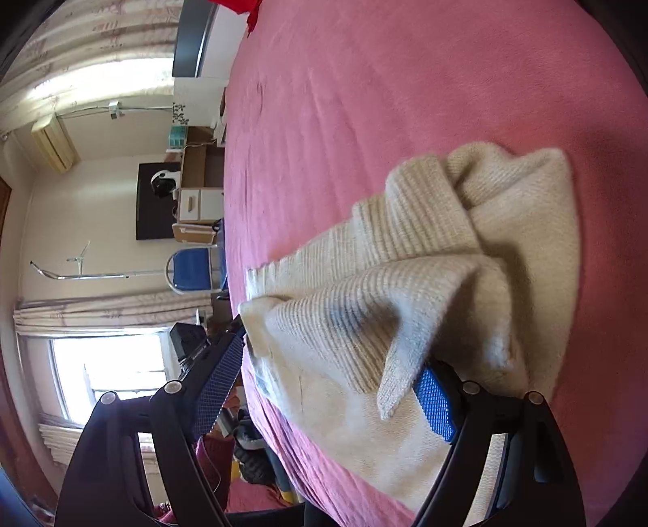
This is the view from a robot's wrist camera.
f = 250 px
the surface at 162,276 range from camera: 194.8 centimeters
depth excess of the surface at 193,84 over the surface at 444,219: 111.7 centimeters
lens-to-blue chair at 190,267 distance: 152.5 centimeters
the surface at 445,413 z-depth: 6.7 centimeters
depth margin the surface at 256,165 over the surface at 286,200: 12.8 centimeters
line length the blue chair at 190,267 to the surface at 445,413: 172.7 centimeters
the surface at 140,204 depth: 176.8 centimeters
